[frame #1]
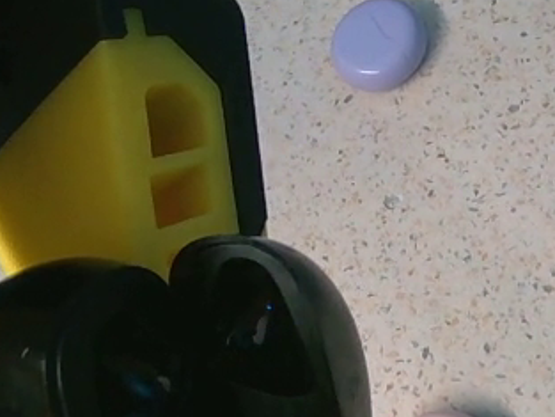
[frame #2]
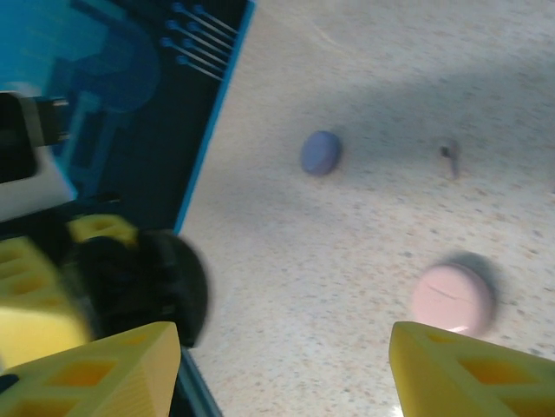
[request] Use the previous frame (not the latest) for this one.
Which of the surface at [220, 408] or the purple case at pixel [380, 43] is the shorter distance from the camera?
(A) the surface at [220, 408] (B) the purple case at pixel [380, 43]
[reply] A
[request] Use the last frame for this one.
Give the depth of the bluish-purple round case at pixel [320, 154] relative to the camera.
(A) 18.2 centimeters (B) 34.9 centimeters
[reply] B
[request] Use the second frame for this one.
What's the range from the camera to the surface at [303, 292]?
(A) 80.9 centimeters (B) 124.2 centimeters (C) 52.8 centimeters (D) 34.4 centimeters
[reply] D
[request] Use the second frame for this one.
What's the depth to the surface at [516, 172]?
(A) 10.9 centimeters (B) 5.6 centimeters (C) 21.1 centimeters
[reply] C
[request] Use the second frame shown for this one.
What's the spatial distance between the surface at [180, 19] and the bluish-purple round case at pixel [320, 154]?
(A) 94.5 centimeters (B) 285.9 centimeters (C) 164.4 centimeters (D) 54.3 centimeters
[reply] D
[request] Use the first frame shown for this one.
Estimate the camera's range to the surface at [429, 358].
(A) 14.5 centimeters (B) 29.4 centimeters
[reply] B
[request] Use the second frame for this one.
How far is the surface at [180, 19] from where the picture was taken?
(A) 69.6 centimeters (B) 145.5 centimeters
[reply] A
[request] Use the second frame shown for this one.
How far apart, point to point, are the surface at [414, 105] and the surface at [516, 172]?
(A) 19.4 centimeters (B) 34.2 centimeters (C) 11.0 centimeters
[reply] C
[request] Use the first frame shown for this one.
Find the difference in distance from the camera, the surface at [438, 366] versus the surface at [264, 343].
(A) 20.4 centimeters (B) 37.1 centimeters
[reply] A
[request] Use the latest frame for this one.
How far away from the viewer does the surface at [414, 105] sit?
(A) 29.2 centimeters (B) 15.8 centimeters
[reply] A
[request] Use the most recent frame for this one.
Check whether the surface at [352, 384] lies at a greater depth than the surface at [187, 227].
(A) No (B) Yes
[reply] A
